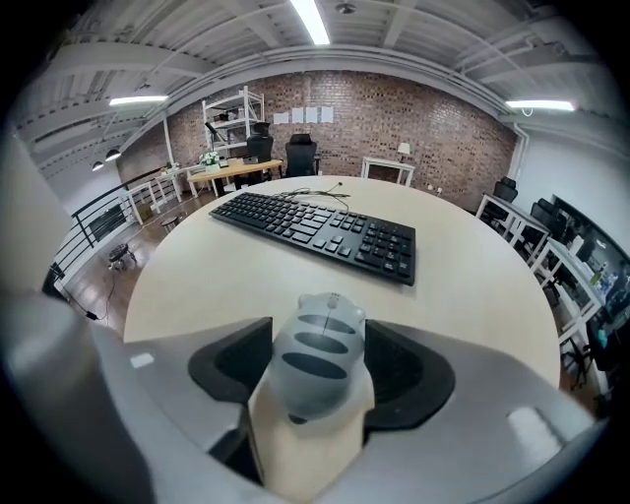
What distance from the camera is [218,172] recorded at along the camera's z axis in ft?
3.26

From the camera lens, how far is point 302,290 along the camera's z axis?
0.17 m

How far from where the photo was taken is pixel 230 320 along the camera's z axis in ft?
0.44

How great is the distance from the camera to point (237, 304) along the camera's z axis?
0.15m

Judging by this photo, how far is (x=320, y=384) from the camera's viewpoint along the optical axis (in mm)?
73

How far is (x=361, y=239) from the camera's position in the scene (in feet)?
0.69

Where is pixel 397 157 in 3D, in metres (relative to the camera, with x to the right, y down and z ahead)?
(1.475, -1.670, 2.307)

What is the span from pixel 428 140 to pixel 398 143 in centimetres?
61.7

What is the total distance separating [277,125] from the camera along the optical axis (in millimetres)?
2304

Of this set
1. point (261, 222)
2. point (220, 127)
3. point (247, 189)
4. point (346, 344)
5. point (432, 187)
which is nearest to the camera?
point (346, 344)

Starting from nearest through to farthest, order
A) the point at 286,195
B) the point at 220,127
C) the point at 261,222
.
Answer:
1. the point at 261,222
2. the point at 286,195
3. the point at 220,127

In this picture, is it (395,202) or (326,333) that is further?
(395,202)

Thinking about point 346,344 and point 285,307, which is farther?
point 285,307

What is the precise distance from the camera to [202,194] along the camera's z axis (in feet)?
9.97

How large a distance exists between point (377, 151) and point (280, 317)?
306.6cm

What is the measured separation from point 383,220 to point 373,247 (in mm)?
77

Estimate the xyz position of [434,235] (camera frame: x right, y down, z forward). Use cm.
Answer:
(25.3, -2.4, 27.1)

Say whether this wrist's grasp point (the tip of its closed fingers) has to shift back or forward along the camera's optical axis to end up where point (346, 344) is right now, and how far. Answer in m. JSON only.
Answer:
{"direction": "back", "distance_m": 0.025}

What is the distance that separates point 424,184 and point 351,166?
1536mm

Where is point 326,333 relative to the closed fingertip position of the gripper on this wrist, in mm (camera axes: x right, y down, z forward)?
(12, 0, -24)

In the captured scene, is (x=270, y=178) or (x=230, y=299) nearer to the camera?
(x=230, y=299)

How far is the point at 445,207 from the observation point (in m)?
0.45

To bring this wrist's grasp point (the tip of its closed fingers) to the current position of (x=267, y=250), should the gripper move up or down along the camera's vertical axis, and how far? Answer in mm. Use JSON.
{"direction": "up", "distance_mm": 47}

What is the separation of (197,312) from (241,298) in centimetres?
5.8

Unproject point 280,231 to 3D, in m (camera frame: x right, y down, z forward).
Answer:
(-0.060, -0.024, 0.230)

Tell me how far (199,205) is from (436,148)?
476.3 cm

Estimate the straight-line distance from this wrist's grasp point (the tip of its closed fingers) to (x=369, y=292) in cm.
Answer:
8.8
